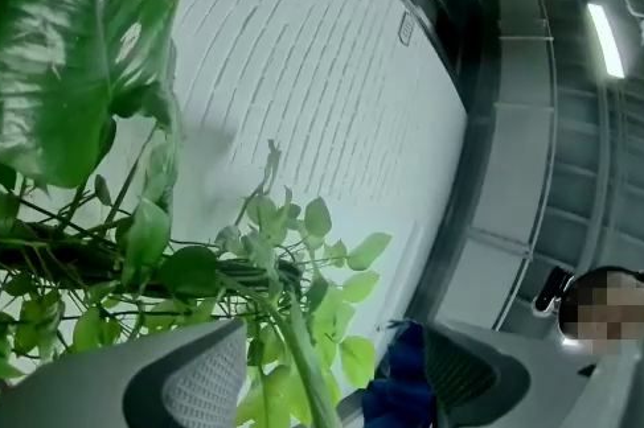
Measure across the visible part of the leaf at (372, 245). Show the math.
Actual size ≈ 14.9 cm
Opposite edges: (350, 268), (385, 233)
Size in the image = √((385 − 350)² + (268 − 233)²) = 49 px
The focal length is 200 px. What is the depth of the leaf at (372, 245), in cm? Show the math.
Distance from the camera = focal length × actual size / size in the image = 200 × 14.9 / 49 = 60.8 cm
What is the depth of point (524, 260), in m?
1.32
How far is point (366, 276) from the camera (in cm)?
56.4
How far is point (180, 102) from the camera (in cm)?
47.1
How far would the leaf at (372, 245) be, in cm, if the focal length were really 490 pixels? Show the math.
Distance from the camera = focal length × actual size / size in the image = 490 × 14.9 / 49 = 149.0 cm
